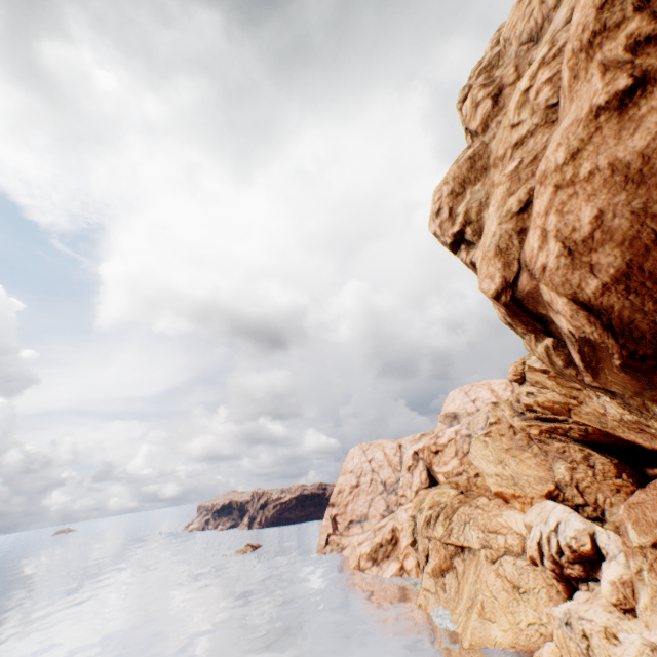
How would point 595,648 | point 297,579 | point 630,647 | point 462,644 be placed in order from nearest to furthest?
1. point 630,647
2. point 595,648
3. point 462,644
4. point 297,579

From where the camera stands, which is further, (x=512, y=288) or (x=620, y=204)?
(x=512, y=288)

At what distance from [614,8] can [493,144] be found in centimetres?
421

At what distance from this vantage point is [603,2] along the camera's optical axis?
4445 millimetres

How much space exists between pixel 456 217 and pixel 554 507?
156 feet

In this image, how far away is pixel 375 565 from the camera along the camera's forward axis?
70.4m

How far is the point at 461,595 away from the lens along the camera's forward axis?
46594mm

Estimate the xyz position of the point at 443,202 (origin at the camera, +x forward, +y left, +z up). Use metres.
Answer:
(10.36, -3.64, 3.97)

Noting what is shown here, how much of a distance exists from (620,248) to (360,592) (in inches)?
2915

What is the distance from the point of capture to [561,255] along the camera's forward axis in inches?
197

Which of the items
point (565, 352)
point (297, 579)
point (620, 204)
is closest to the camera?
point (620, 204)

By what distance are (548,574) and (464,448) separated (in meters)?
34.8

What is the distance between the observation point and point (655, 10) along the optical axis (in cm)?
401

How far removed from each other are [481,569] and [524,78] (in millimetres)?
57486

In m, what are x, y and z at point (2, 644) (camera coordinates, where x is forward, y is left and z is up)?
(59.69, 59.22, -57.36)

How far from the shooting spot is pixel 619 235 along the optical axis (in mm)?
4336

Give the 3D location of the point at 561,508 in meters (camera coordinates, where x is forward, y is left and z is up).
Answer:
(40.44, -28.62, -22.18)

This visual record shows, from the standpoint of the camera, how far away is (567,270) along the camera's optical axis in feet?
16.2

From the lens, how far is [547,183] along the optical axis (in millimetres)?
5262

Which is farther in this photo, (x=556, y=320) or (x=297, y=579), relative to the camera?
(x=297, y=579)

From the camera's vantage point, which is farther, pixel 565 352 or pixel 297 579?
pixel 297 579

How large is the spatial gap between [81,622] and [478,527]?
256 feet

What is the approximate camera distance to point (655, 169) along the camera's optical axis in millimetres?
4043
